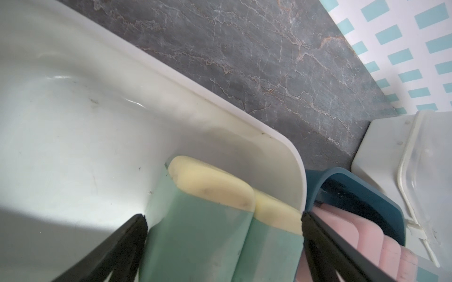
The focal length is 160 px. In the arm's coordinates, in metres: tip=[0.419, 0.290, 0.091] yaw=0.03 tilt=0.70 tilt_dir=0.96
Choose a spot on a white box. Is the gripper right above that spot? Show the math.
White box: pixel (73, 136)
Spot straight below the gripper: (223, 226)
Error right in the picture ~ -0.093 m
Error up in the picture ~ 0.052 m
Picture right, in the arm's axes = (cos(yaw), sin(yaw)) = (cos(0.03), sin(0.03)) = (1.000, 0.030)
Picture up, in the arm's axes = (-sin(yaw), cos(yaw)) = (-0.030, 1.000)
Move = error right * picture right + error up * picture up = -0.093 * (1.000, 0.030) + 0.052 * (-0.030, 1.000) = (-0.095, 0.049) m
Goal = tip + move = (0.419, 0.290) + (-0.095, 0.049) = (0.324, 0.339) m
Distance to move = sqrt((-0.095)**2 + 0.049**2) = 0.107 m
Lined up (within 0.02 m)? 0.107 >= 0.02, so no
